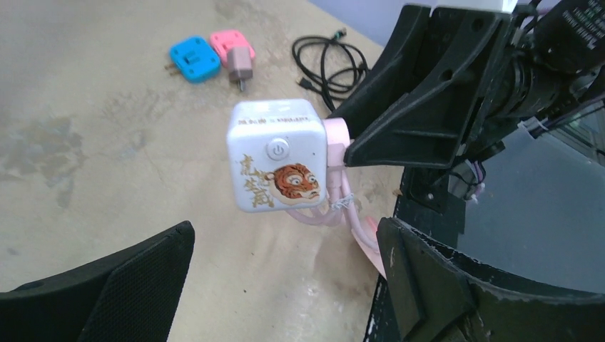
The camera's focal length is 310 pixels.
In reality, the plug near <238, 55> is 3 centimetres wide.
The picture puts the plug near <238, 55> at a depth of 43 centimetres.
